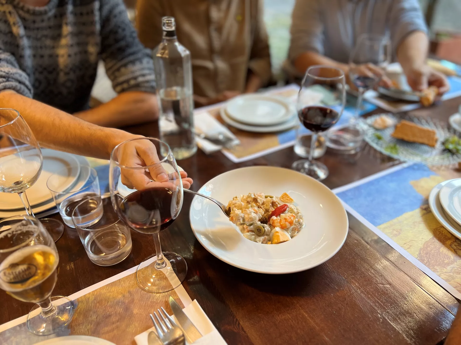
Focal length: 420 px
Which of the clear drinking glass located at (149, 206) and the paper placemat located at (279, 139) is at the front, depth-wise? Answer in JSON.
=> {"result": "clear drinking glass"}
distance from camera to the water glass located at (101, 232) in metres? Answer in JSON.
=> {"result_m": 0.682}
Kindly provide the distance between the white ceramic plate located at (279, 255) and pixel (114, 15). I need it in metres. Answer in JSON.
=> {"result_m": 0.810}
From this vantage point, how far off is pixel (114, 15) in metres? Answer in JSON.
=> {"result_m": 1.110}
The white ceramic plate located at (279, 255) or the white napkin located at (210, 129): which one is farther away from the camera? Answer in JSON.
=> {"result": "white napkin"}
